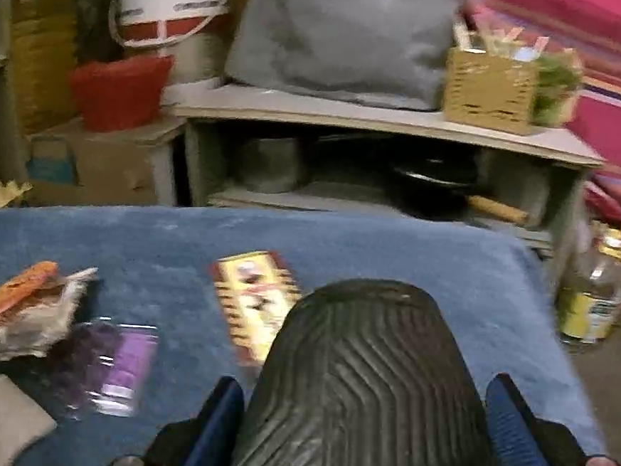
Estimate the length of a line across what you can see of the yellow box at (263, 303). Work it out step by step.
Real size ≈ 5.8 cm
Endpoints: (224, 317), (299, 292)
Apparent size = √((299 - 224)² + (317 - 292)²) = 79 px
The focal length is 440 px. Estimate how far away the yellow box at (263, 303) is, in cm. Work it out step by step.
Distance from the camera = focal length × real size / apparent size = 440 × 5.8 / 79 = 32.3 cm
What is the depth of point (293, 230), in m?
0.418
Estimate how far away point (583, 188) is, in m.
0.693
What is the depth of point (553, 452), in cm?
7.5
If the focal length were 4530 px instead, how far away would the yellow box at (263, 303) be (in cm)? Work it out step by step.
Distance from the camera = focal length × real size / apparent size = 4530 × 5.8 / 79 = 332.6 cm
